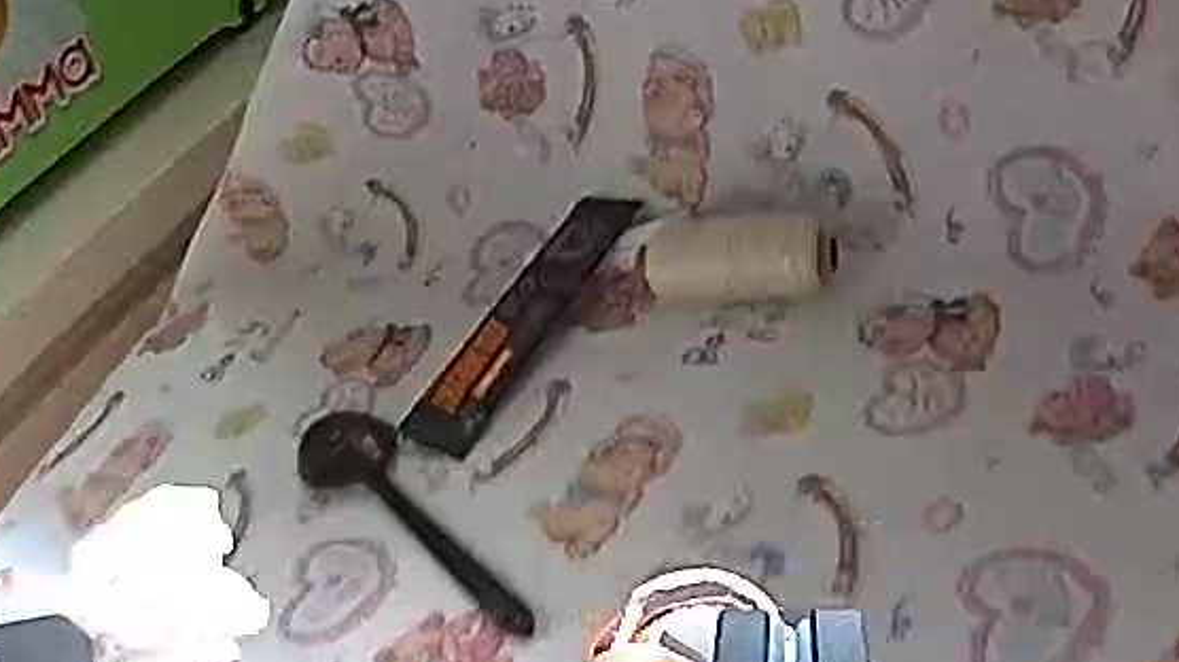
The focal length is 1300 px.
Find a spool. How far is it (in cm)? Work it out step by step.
Location: (696, 262)
Opposite edges: (639, 263), (838, 255)
Apparent size = √((838 − 639)² + (263 − 255)²) = 199 px
True size ≈ 5.6 cm
Depth = focal length × true size ÷ apparent size = 1300 × 5.6 ÷ 199 = 36.6 cm
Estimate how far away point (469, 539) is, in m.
0.31
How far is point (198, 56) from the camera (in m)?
0.58
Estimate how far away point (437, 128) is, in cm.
41.6
